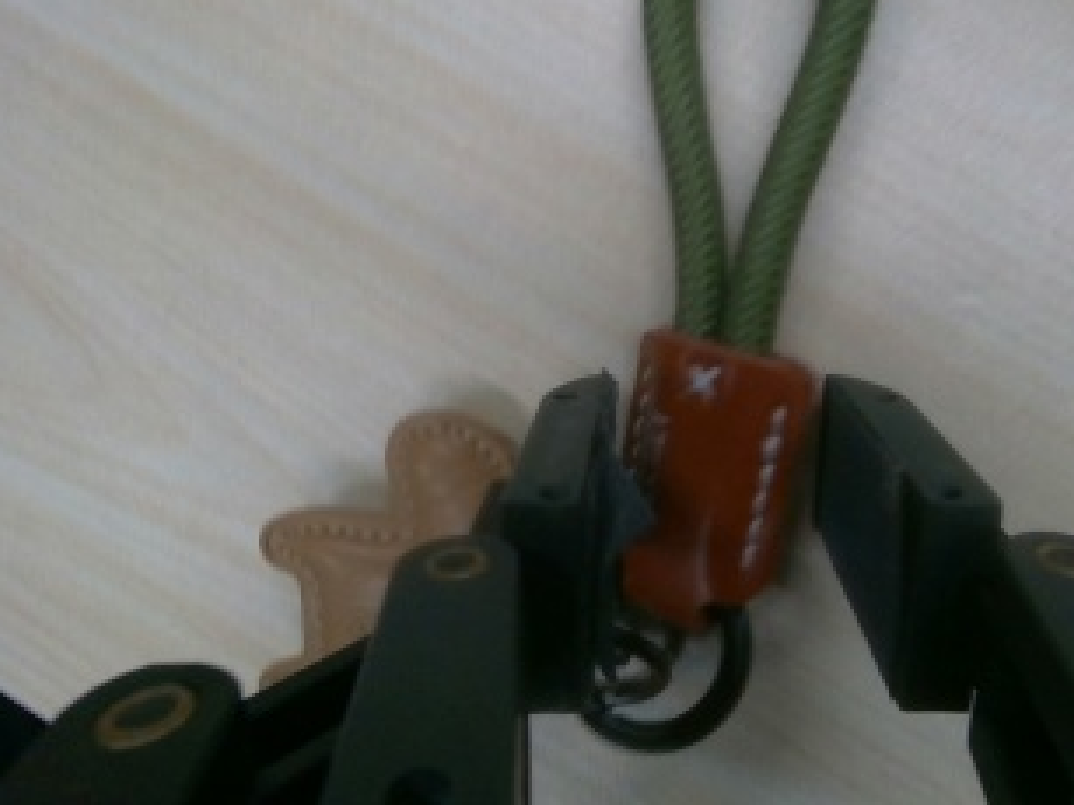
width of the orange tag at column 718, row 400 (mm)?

About 20 mm.

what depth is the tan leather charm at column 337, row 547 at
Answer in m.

About 0.112 m.

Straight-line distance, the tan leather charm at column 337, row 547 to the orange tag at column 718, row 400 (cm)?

About 6.0 cm.

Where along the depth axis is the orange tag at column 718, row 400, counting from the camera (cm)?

About 10.0 cm.

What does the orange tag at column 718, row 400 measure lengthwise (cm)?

About 3.9 cm.

